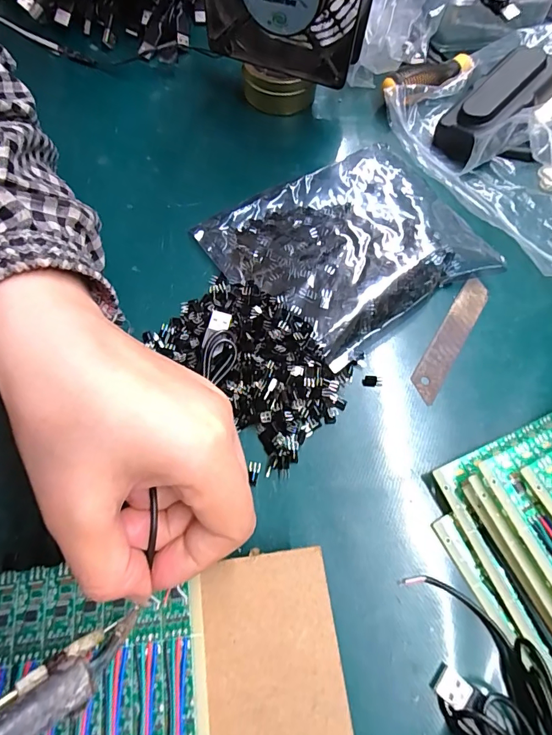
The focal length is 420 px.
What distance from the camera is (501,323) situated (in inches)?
11.17

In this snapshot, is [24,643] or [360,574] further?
[360,574]

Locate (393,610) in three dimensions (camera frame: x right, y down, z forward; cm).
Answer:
(5.7, 11.4, 22.9)

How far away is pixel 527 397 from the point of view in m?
0.266

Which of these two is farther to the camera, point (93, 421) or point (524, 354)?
point (524, 354)

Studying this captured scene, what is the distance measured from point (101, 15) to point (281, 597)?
484 millimetres

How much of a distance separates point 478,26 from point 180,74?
28.7cm

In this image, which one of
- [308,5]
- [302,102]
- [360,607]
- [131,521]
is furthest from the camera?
[302,102]

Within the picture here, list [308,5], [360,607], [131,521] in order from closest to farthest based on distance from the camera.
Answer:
[131,521] → [360,607] → [308,5]

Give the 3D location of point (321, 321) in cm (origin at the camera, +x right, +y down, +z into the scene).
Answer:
(2.7, -3.1, 25.2)

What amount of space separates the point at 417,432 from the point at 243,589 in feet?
0.425

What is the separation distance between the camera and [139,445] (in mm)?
149

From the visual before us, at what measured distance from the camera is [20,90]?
0.785ft

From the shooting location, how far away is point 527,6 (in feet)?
1.161

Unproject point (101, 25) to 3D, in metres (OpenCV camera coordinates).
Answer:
(-0.168, -0.330, 0.354)

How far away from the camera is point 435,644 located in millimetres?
226

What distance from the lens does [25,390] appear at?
0.476 feet

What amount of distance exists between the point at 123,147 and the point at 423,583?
0.360 m

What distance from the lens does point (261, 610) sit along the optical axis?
0.196 m

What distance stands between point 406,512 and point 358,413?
0.186 ft

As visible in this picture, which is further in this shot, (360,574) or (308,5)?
(308,5)

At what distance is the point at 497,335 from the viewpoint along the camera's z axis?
28.1 cm

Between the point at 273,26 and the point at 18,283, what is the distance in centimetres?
27.0
